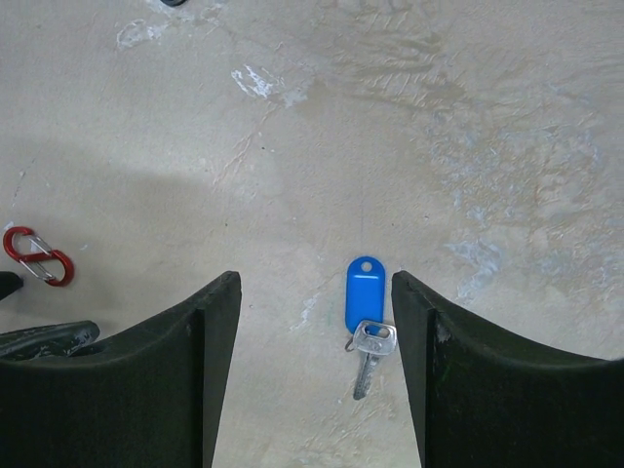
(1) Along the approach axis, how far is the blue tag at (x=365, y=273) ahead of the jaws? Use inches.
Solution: 1.6 inches.
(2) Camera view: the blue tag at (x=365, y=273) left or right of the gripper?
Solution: Right.
